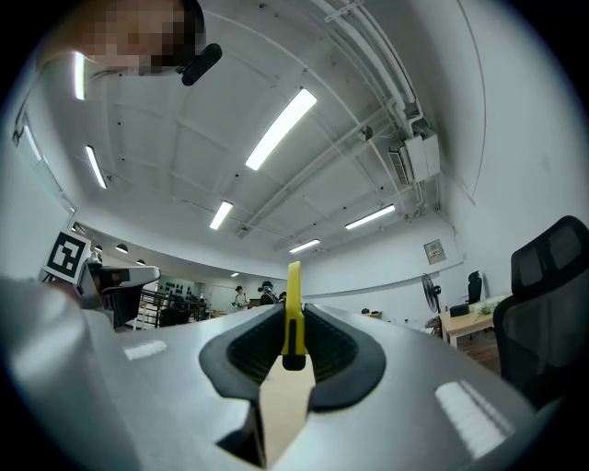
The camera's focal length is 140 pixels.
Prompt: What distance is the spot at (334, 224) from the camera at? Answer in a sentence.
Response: Relative to the camera, the spot at (334, 224) sits at a depth of 4.32 m.

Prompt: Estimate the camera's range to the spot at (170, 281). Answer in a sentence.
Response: From the lens, the spot at (170, 281) is about 5.25 m away.

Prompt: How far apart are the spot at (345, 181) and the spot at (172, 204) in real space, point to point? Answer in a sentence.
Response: The spot at (172, 204) lies at a distance from the spot at (345, 181) of about 5.06 m.

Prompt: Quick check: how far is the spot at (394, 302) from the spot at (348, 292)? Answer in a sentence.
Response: From the spot at (394, 302) to the spot at (348, 292) it is 1.57 m.

